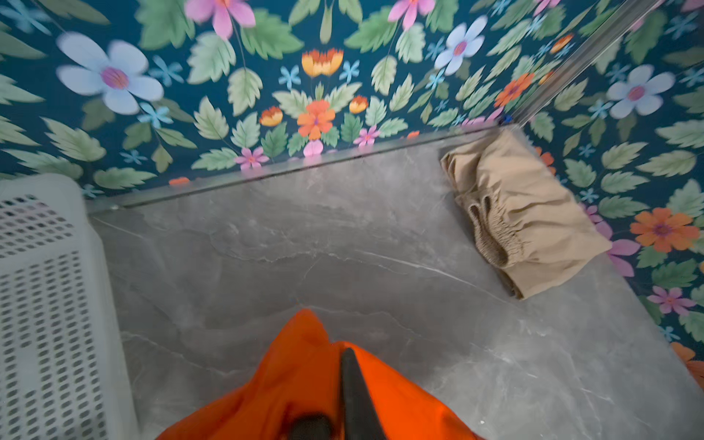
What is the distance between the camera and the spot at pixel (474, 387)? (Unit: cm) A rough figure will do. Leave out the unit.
39
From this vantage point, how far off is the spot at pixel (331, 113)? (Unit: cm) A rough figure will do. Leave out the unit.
44
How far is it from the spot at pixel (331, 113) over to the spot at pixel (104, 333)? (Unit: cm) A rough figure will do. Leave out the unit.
41
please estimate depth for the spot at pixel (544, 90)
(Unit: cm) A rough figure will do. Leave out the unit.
61
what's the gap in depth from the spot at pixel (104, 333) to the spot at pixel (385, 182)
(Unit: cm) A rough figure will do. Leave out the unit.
26
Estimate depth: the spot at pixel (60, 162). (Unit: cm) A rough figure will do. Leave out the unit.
33
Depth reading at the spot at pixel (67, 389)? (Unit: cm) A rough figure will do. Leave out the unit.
30
